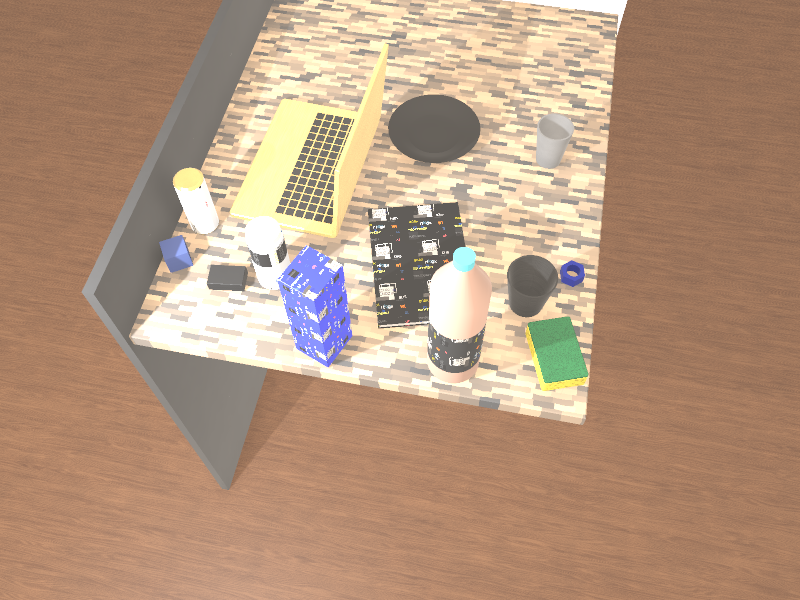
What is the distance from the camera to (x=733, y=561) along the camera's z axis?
193.6cm

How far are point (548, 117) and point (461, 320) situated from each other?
22.13 inches

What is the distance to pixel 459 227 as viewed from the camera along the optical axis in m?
1.403

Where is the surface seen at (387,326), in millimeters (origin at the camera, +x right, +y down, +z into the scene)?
(-22, 46, 1311)

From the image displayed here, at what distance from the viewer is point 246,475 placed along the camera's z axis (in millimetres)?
2064

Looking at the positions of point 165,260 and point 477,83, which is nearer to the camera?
point 165,260

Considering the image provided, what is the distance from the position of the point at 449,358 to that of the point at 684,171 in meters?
1.754

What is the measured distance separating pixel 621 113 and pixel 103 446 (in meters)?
2.045

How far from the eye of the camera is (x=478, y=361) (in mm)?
1242

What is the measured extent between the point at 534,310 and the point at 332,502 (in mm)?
988

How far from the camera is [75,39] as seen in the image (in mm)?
2963

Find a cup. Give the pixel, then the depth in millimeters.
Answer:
(530,282), 1330 millimeters

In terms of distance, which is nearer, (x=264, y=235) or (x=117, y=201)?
(x=264, y=235)

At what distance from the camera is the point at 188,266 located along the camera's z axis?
1378 millimetres

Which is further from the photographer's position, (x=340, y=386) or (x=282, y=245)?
(x=340, y=386)

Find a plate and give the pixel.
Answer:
(434, 128)

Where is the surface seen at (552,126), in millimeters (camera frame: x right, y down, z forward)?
(294, -334, 1462)

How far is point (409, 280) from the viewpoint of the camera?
1.345m

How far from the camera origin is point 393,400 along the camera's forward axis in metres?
2.172
